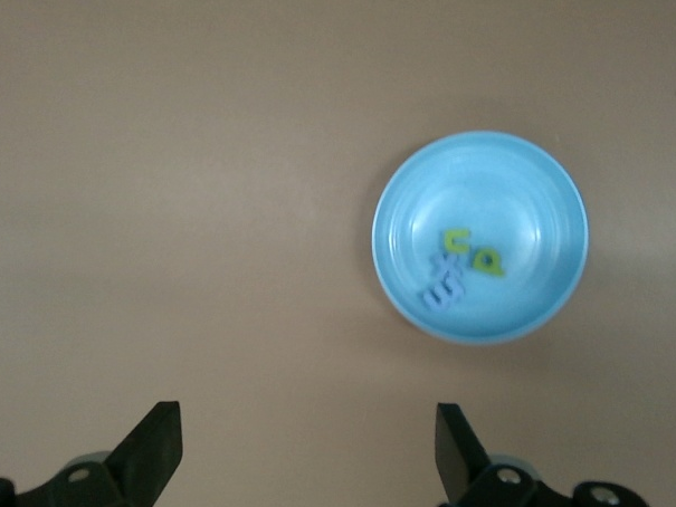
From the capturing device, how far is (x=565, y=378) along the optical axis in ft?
1.42

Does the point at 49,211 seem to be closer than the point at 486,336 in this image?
No

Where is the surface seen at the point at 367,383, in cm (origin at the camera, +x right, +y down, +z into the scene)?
(3.1, 13.9, 45.7)

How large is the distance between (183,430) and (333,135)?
36.6 centimetres

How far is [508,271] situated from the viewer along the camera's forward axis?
1.405 feet

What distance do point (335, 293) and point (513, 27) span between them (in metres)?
0.31

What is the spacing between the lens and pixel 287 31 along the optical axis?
1.459ft

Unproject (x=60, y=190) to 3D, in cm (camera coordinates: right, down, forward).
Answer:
(-31.2, -7.1, 48.3)

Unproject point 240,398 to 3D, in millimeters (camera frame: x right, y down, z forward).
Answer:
(-108, 160, 474)

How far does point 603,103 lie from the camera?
0.41m

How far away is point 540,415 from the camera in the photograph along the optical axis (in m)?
0.44

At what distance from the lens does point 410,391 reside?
0.45 metres

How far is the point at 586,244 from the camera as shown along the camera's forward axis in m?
0.40

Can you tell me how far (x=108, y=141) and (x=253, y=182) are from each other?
16.9 centimetres

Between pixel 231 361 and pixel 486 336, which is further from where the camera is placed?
pixel 231 361

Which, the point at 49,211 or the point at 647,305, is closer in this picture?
the point at 647,305

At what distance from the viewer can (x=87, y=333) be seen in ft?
1.61

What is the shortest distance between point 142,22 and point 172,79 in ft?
0.23

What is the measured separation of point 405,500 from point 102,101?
1.790 ft

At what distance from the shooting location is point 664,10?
1.329ft

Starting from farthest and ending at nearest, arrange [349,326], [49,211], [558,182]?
[49,211] > [349,326] > [558,182]

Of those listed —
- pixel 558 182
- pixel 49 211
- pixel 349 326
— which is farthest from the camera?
pixel 49 211

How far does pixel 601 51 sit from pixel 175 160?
43.7 cm
